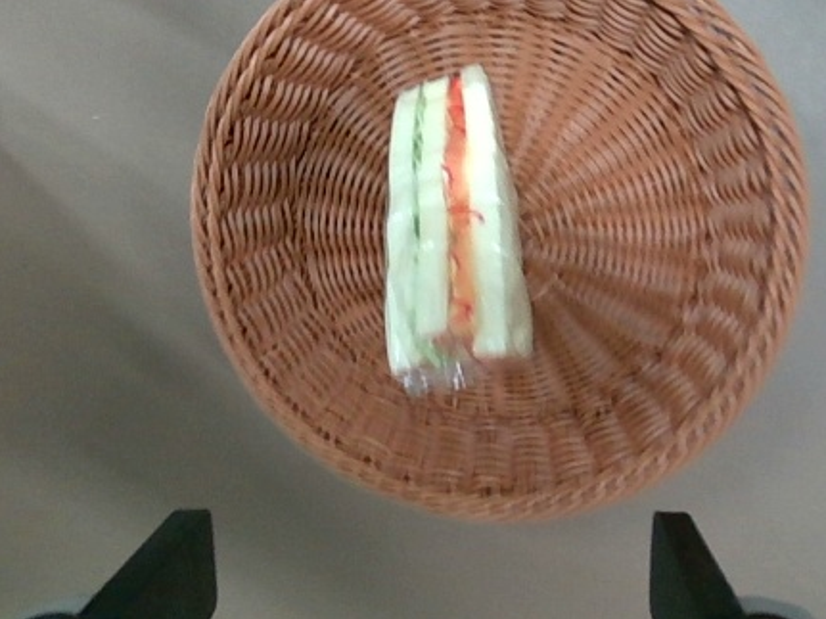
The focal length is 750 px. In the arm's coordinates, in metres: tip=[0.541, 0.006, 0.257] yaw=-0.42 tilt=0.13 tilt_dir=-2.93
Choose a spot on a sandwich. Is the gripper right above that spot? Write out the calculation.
Sandwich: at (455, 234)
Where the gripper would land: (496, 334)
Gap right in the image ~ -0.020 m
Gap up in the image ~ 0.034 m
Image right, in the arm's axes = (cos(yaw), sin(yaw)) = (cos(-0.42), sin(-0.42)) = (0.913, -0.408)
Image up, in the arm's axes = (-sin(yaw), cos(yaw)) = (0.408, 0.913)
Move = gap right * image right + gap up * image up = -0.020 * (0.913, -0.408) + 0.034 * (0.408, 0.913) = (-0.004, 0.039) m
Target = tip + move = (0.541, 0.006) + (-0.004, 0.039) = (0.537, 0.045) m
Distance to move = sqrt((-0.004)**2 + 0.039**2) = 0.039 m
Lined up (within 0.02 m)? 0.039 >= 0.02, so no
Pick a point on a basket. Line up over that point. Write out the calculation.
Basket: at (681, 196)
Where the gripper would land: (496, 334)
Gap right in the image ~ 0.086 m
Gap up in the image ~ 0.041 m
Image right, in the arm's axes = (cos(yaw), sin(yaw)) = (cos(-0.42), sin(-0.42)) = (0.913, -0.408)
Image up, in the arm's axes = (-sin(yaw), cos(yaw)) = (0.408, 0.913)
Move = gap right * image right + gap up * image up = 0.086 * (0.913, -0.408) + 0.041 * (0.408, 0.913) = (0.095, 0.002) m
Target = tip + move = (0.541, 0.006) + (0.095, 0.002) = (0.636, 0.008) m
Distance to move = sqrt(0.095**2 + 0.002**2) = 0.095 m
Lined up before moving (within 0.02 m)? 0.095 >= 0.02, so no
